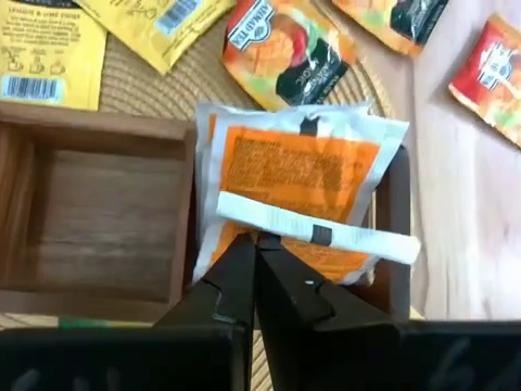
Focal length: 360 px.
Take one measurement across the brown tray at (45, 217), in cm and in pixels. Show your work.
Real size ≈ 7.9 cm
Edge pixels: (24, 312), (38, 109)
Size in pixels = sqrt((38 - 24)^2 + (312 - 109)^2) = 203 px
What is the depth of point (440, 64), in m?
0.21
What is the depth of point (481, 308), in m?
0.19
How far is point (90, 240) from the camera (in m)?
0.17
